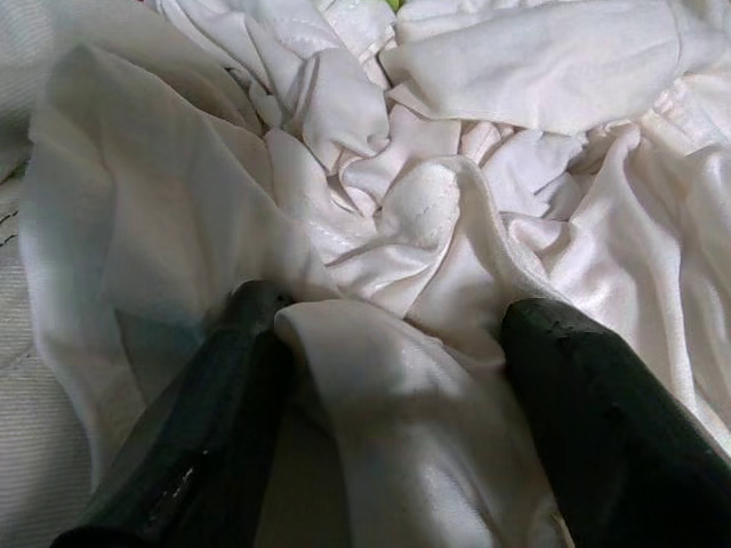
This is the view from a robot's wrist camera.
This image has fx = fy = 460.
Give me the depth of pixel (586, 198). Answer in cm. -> 12 centimetres.
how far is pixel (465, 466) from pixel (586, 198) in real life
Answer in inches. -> 3 inches.
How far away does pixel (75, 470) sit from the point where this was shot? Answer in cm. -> 8 centimetres.
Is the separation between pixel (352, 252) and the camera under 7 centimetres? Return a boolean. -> False
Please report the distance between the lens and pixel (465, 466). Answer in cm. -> 7 centimetres.
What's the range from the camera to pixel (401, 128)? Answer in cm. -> 12 centimetres.
